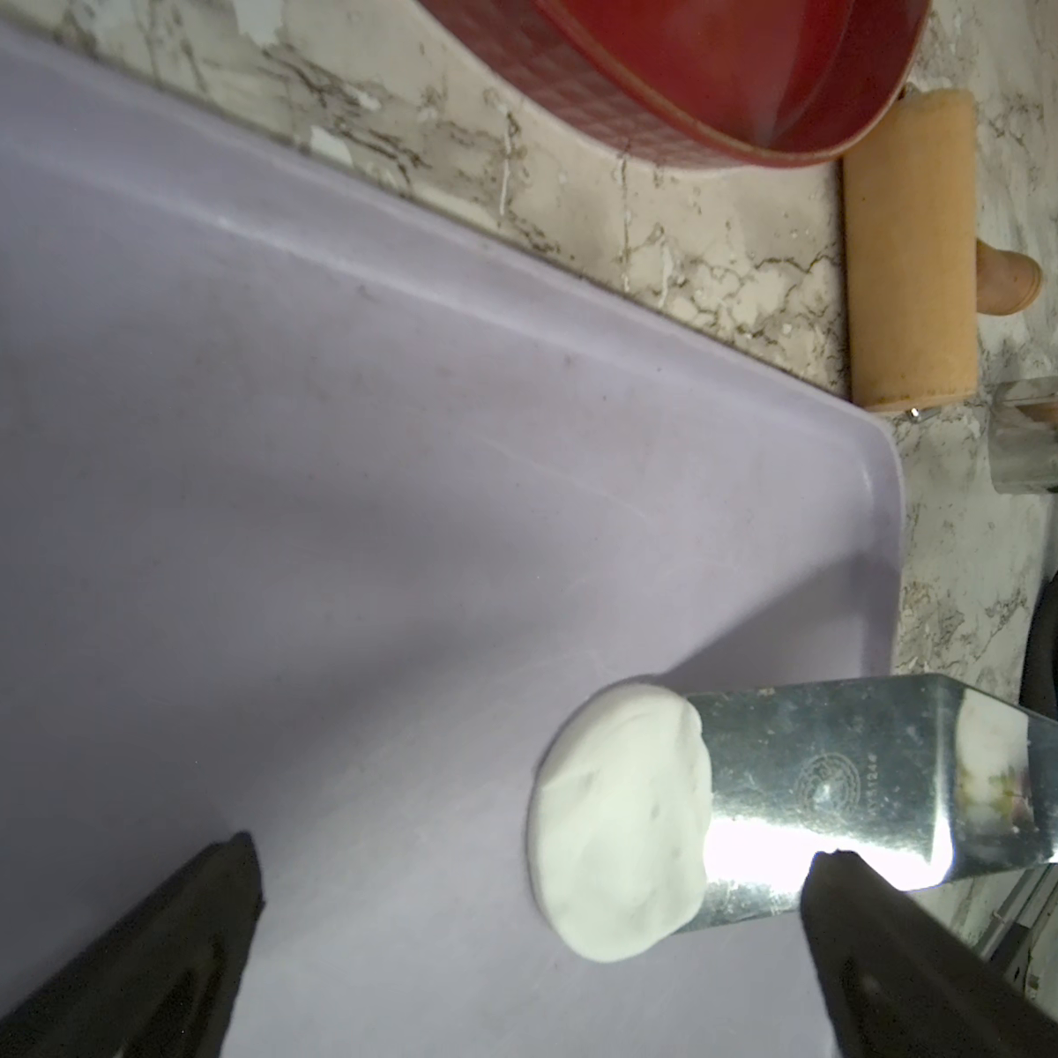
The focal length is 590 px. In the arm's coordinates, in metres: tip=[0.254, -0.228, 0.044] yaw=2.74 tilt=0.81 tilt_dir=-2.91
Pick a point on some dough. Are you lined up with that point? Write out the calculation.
Dough: at (621, 806)
Where the gripper would land if lowered vertically: (425, 804)
Error right in the picture ≈ 0.051 m
Error up in the picture ≈ -0.012 m
Picture right, in the arm's axes = (cos(yaw), sin(yaw)) = (cos(2.74), sin(2.74)) = (-0.920, 0.391)
Picture up, in the arm's axes = (-sin(yaw), cos(yaw)) = (-0.391, -0.920)
Move = error right × picture right + error up × picture up = 0.051 × (-0.920, 0.391) + (-0.012) × (-0.391, -0.920) = (-0.042, 0.031) m
Target = tip + move = (0.254, -0.228) + (-0.042, 0.031) = (0.212, -0.197) m
Distance to move = √((-0.042)² + 0.031²) = 0.052 m
Lined up (within 0.02 m)? 0.052 ≥ 0.02, so no
